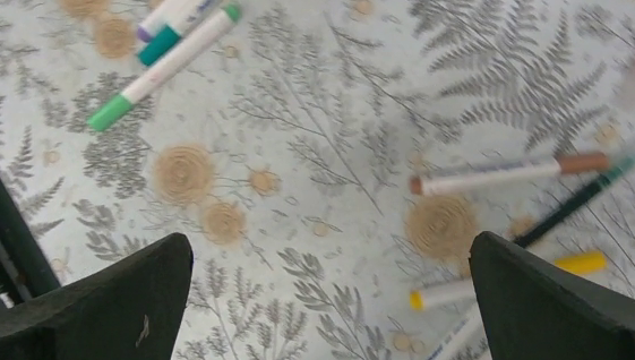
distance camera the spot at column 200, row 236
Use inches. Return JSON.

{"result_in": 12.8}

Please tell me the depth of the spot at column 319, row 43 as seen from the camera. Use inches. Return JSON.

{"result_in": 12.9}

Depth of the spot at column 248, row 190 from the viewer in inches? Return JSON.

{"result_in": 12.8}

depth of the spot at column 190, row 324
Use inches. Return JSON.

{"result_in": 12.7}

Guess how far the spot at column 317, row 133 is from the lens. Use inches. Return JSON.

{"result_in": 12.7}

Tell me the distance between the spot at column 248, row 190 and the spot at column 190, row 324. Use inches. Return JSON.

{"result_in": 3.8}

Camera-to-spot at column 209, row 71 range in inches? Return JSON.

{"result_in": 13.0}

Depth of the spot at column 9, row 50 from the viewer in inches? Return JSON.

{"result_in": 13.5}

